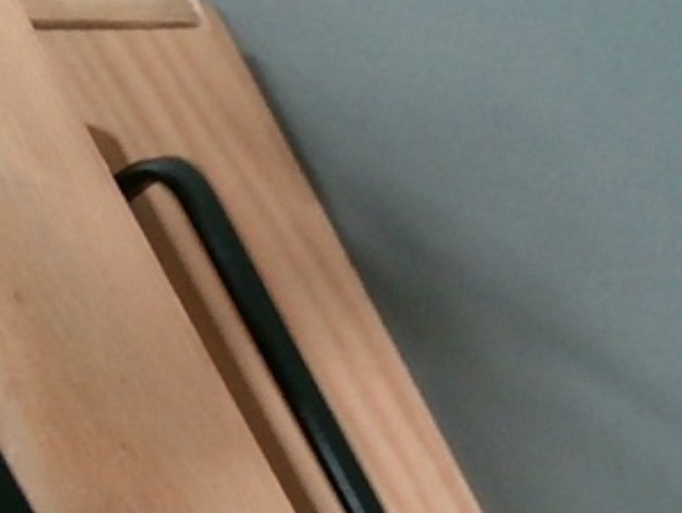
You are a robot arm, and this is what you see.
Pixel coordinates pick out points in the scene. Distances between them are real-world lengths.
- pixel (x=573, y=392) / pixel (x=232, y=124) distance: 17.7 centimeters
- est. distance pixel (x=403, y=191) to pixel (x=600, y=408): 12.1 centimeters
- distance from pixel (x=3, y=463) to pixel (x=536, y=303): 26.3 centimeters
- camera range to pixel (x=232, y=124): 35.9 centimeters
